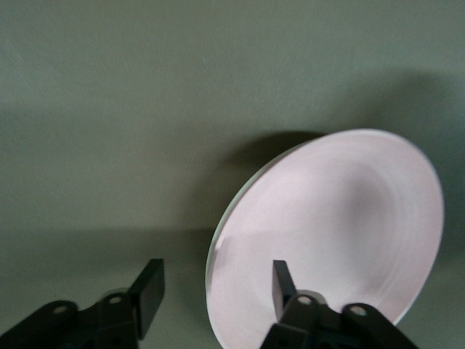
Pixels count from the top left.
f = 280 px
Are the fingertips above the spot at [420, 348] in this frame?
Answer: yep
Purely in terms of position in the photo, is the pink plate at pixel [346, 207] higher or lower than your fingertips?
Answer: higher
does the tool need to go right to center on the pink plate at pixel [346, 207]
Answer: yep
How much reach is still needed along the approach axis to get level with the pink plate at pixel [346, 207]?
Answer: 0.055 m
